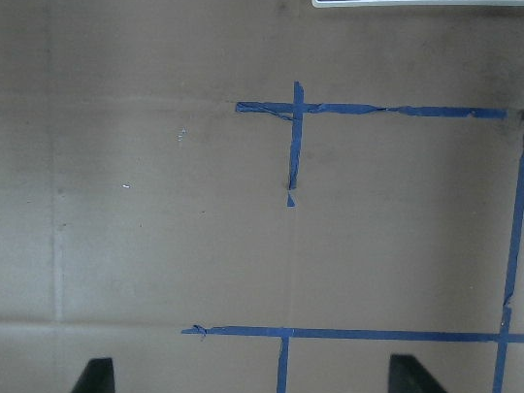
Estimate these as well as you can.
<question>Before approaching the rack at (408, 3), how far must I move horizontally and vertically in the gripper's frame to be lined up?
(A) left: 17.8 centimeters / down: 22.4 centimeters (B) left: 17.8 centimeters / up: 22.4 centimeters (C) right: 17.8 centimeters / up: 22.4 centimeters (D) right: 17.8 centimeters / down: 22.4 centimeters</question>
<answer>C</answer>
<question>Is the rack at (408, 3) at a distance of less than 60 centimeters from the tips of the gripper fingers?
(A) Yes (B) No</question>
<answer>A</answer>
